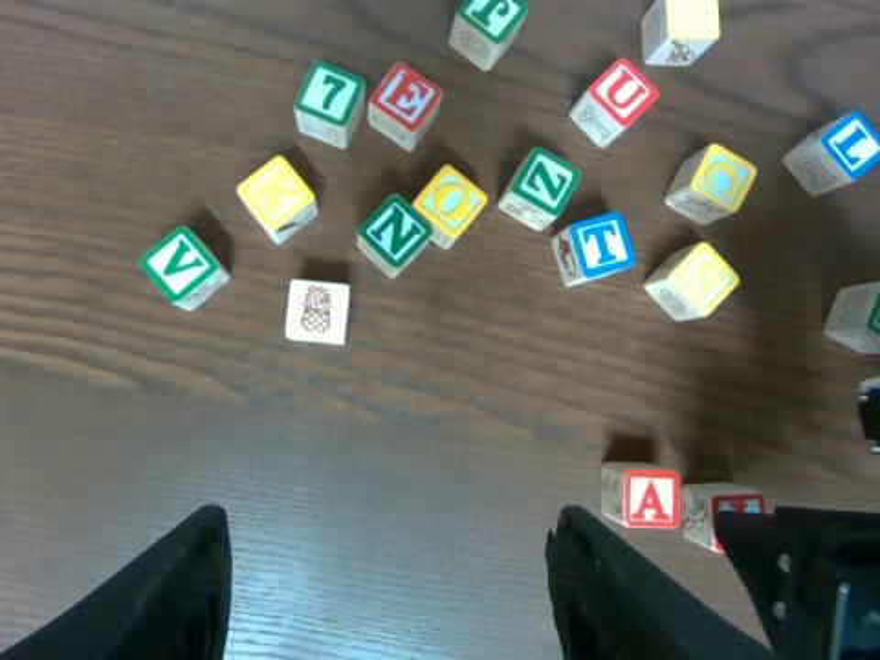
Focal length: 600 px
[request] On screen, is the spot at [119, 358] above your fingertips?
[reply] yep
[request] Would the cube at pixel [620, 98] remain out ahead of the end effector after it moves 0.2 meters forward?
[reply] yep
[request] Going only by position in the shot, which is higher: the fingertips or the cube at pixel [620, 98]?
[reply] the cube at pixel [620, 98]
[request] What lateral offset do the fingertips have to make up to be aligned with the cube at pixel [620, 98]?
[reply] right 0.128 meters
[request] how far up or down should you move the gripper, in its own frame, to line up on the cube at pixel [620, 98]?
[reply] up 0.044 meters
